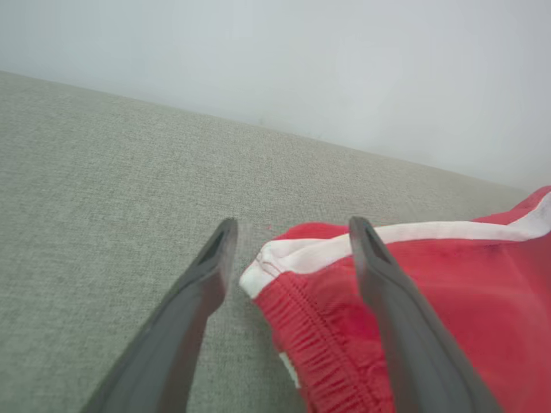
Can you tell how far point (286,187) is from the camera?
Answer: 9.0 in.
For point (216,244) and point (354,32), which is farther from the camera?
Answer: Point (354,32).
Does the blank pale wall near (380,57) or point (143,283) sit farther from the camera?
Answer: The blank pale wall near (380,57).
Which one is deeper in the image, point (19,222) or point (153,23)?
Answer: Point (153,23).
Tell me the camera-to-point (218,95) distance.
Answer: 17.5 in.
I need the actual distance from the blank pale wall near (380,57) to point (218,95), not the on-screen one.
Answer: 10.0 in.
